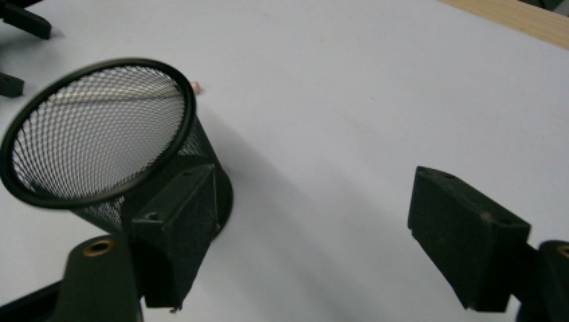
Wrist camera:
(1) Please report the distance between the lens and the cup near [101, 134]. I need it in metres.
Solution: 0.171m
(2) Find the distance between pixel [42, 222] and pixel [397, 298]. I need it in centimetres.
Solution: 26.1cm
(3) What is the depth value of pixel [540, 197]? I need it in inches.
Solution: 8.1in
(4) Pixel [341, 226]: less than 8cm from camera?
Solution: no
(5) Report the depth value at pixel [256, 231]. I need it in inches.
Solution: 8.1in
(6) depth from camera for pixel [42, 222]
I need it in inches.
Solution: 8.7in
